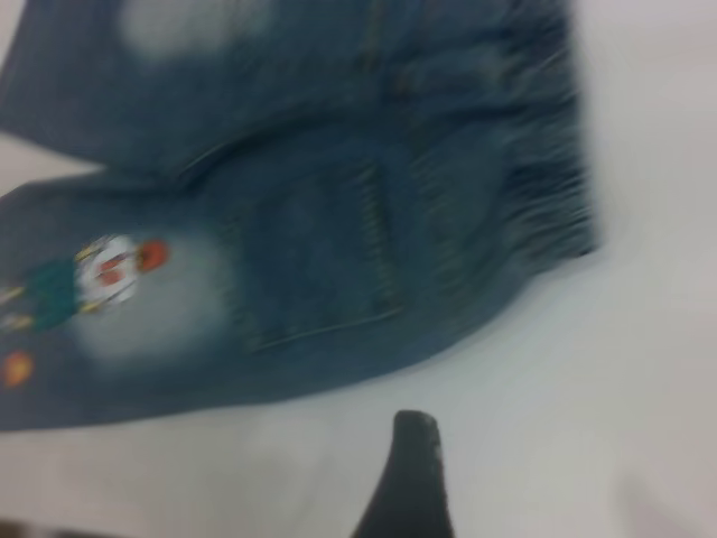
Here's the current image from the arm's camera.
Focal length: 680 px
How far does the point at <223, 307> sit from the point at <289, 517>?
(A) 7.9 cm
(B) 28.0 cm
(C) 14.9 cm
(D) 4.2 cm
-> (C)
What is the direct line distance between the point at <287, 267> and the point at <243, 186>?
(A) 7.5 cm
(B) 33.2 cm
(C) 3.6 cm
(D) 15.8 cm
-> (A)
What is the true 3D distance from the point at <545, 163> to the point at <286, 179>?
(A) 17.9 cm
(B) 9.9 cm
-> (A)
